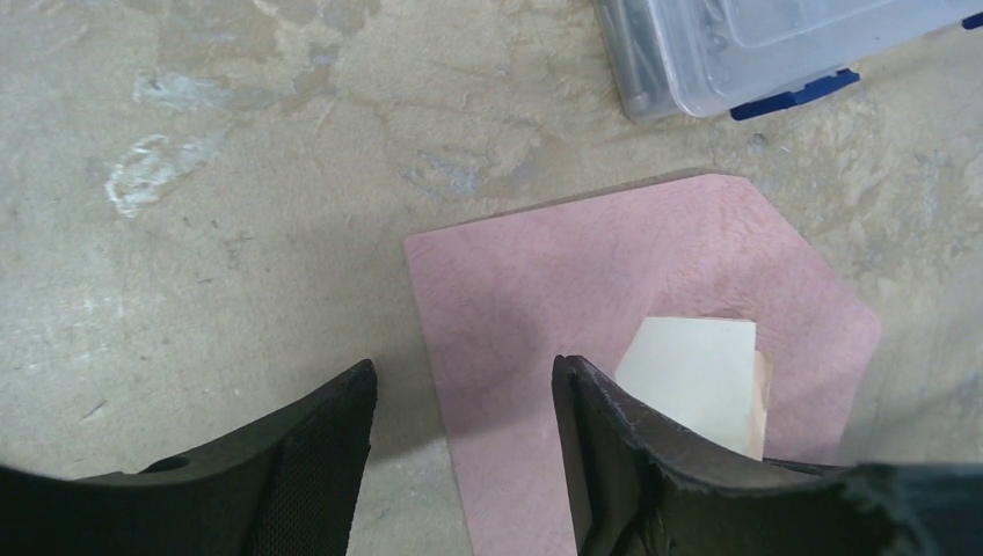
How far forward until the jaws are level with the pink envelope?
Looks like 3.0 cm.
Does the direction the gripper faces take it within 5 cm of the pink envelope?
Yes.
